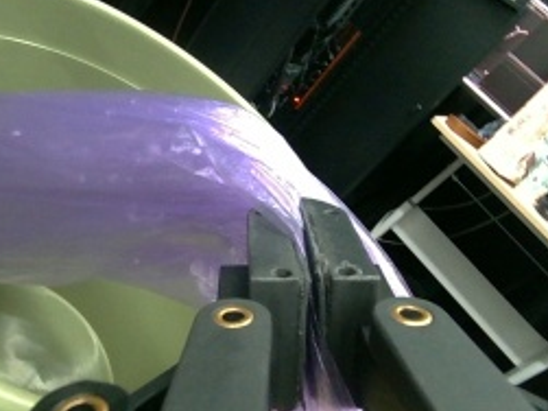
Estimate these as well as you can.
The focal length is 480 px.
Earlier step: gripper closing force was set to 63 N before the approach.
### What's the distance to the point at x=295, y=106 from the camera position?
approximately 2.11 metres

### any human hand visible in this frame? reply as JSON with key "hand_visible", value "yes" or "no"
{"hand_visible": "no"}

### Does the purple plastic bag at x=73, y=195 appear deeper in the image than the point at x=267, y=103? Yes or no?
no

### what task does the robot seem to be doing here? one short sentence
It seems to be handling a purple plastic bag over a green container.

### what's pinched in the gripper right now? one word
Bag

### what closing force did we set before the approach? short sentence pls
The closing force was set to 63 N.

